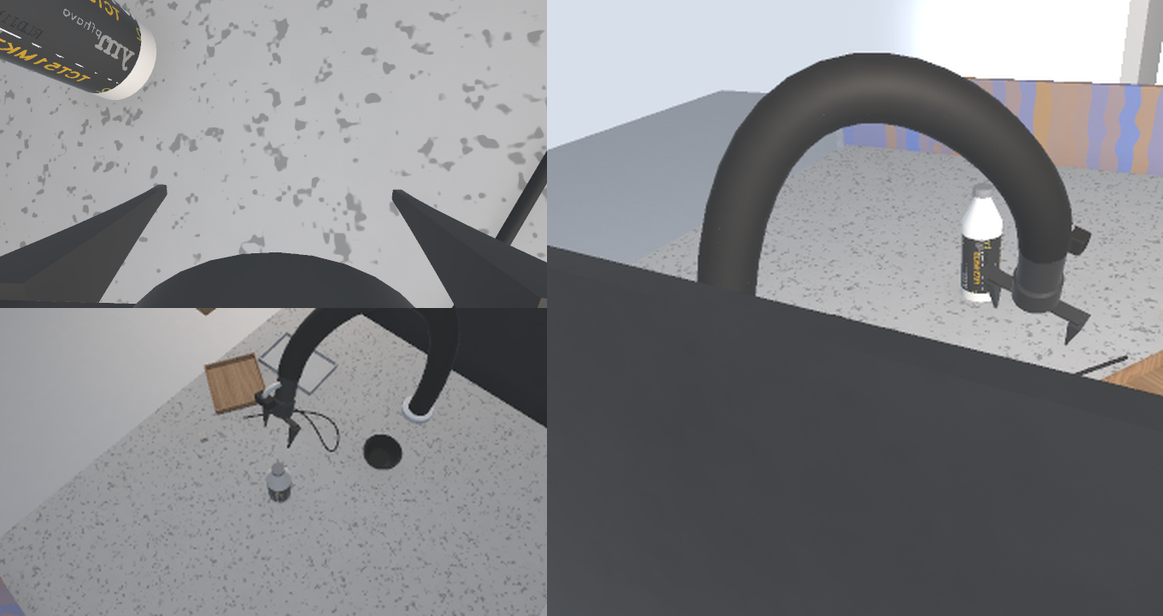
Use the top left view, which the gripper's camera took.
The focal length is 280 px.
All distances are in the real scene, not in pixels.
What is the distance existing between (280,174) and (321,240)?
0.04 meters

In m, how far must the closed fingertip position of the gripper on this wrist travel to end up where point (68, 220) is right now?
0.16

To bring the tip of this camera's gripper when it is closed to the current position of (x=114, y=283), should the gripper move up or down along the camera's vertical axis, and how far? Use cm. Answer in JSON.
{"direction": "down", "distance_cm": 6.6}

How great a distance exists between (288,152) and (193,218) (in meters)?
0.07

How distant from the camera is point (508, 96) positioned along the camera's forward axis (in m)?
0.14

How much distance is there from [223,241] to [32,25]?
0.14m

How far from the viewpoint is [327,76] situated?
0.16 m

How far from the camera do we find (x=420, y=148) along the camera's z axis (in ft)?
0.48

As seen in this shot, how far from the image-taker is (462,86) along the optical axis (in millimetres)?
144

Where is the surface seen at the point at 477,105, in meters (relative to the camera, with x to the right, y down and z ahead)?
(0.101, -0.024, 0.141)

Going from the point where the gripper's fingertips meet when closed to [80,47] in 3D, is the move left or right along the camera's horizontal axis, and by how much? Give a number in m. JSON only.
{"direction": "left", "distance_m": 0.104}

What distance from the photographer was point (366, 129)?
0.15m

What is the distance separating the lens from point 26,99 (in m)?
0.23

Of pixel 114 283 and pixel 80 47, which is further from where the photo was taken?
pixel 114 283

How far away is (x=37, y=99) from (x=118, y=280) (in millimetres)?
155

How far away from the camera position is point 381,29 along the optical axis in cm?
15.9

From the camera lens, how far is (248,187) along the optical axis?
0.549 ft

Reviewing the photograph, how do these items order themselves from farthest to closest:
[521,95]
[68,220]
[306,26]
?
[68,220] > [306,26] > [521,95]

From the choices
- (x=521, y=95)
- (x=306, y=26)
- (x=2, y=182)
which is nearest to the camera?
(x=521, y=95)

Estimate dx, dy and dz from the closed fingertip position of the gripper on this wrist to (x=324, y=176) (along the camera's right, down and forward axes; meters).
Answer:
(0.026, -0.005, 0.022)

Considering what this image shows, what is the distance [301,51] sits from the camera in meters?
0.17

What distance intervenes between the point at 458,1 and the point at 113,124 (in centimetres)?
22.3

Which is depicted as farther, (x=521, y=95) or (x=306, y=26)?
(x=306, y=26)

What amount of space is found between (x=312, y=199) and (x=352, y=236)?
0.03 meters

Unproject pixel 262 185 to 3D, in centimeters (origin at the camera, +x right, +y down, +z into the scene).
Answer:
(-0.6, 1.8, 16.5)

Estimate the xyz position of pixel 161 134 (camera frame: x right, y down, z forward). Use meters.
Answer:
(-0.074, -0.013, 0.188)

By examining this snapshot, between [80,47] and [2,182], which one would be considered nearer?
[80,47]
